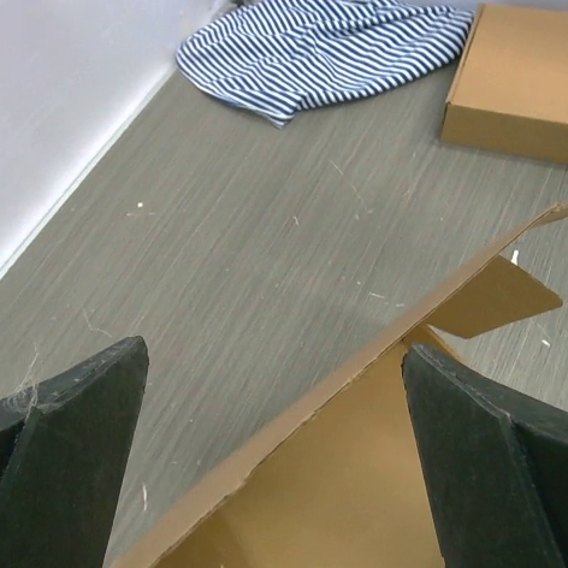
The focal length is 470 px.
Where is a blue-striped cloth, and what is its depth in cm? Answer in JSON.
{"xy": [274, 59], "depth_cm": 68.5}
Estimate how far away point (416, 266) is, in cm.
51.9
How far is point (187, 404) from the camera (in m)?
0.49
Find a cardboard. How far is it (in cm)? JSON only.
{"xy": [320, 498], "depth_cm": 43.1}
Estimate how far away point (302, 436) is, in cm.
45.8
